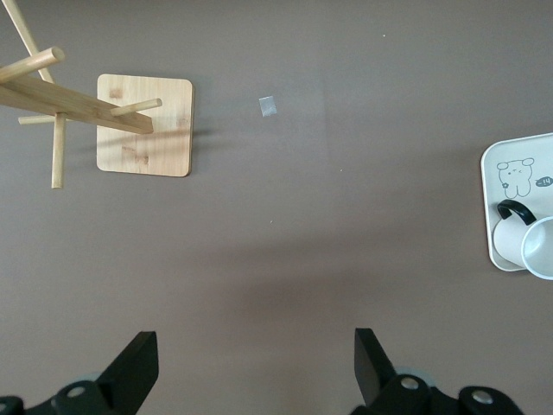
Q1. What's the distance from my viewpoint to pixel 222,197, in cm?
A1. 57.3cm from the camera.

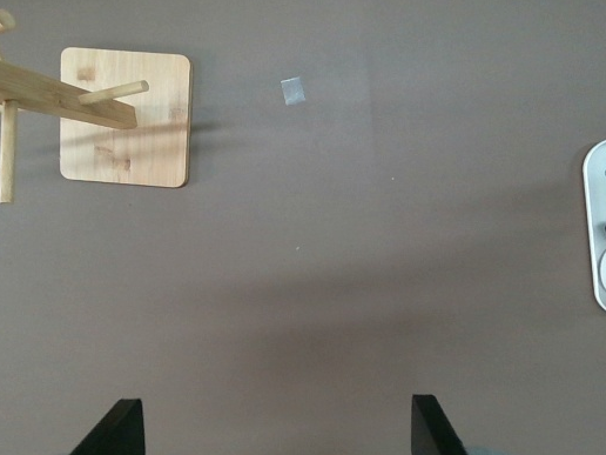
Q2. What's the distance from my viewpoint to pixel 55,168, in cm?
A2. 58.1cm from the camera.

